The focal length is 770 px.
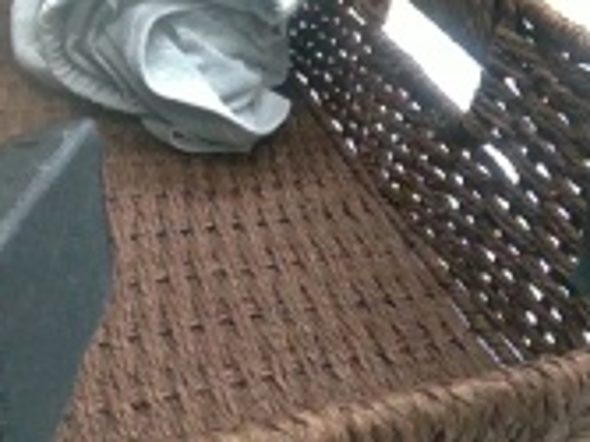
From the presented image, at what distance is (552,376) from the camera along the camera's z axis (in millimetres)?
111

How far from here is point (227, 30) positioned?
13.14 inches

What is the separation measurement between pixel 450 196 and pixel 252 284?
3.29 inches

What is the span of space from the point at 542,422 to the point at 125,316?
184 millimetres

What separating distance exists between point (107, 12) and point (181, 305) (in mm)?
139

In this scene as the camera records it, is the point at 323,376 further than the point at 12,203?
Yes

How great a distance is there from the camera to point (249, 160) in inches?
14.10

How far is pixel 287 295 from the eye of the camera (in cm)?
28.9

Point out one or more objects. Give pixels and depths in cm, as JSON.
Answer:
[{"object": "grey cloth", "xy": [178, 1], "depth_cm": 32.4}]

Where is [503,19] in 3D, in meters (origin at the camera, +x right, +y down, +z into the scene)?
(0.070, -0.067, 0.255)

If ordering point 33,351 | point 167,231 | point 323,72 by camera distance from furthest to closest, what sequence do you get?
point 323,72 → point 167,231 → point 33,351

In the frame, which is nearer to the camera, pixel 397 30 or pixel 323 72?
pixel 397 30

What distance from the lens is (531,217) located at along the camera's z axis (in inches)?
9.89

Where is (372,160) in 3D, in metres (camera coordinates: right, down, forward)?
(0.036, -0.027, 0.350)

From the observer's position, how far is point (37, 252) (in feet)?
0.276

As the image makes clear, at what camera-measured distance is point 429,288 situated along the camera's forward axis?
0.302m

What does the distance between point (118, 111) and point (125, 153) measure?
35 millimetres

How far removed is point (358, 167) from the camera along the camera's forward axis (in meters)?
0.362
